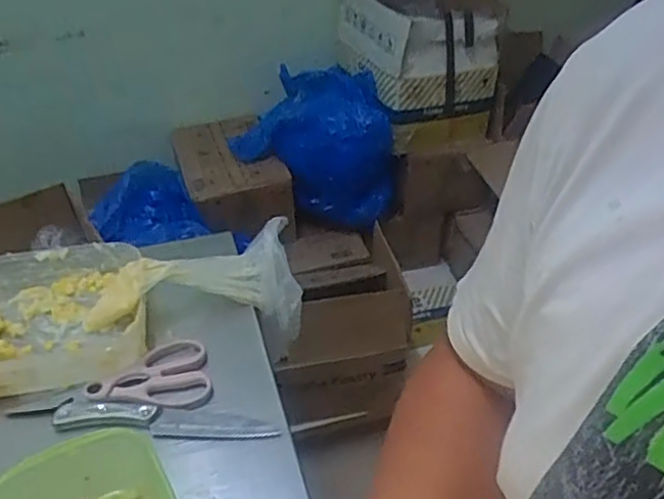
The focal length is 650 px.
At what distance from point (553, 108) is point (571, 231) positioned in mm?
72

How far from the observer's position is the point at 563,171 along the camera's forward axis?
0.295 meters

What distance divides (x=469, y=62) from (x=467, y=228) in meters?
0.479

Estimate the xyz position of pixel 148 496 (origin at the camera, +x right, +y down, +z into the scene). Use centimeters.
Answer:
(-15.4, 20.8, 54.4)

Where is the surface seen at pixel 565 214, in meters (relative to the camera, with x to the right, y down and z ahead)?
(0.104, -0.016, 0.286)

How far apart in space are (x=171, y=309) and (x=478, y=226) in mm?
1313

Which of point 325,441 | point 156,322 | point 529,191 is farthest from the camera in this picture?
point 325,441

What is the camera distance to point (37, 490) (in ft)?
1.660

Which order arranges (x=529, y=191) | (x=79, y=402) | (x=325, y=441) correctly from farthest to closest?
(x=325, y=441) > (x=79, y=402) > (x=529, y=191)

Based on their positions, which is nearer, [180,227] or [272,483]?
[272,483]

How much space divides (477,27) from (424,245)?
2.150 feet

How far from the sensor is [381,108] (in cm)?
163.8

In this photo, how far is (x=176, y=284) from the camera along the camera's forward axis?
0.694m

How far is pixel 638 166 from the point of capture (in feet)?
0.840

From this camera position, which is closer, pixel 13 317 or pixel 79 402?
pixel 79 402

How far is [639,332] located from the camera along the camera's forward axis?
0.230 meters

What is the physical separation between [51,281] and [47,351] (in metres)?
0.108

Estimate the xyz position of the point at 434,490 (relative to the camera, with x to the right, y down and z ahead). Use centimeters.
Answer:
(6.5, 15.2, 40.8)

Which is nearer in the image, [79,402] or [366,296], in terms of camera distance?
[79,402]

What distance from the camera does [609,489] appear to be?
23.7 cm

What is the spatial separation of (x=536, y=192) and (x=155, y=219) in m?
1.334

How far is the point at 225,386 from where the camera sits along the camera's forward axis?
64.0cm

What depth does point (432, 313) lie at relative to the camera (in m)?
1.791
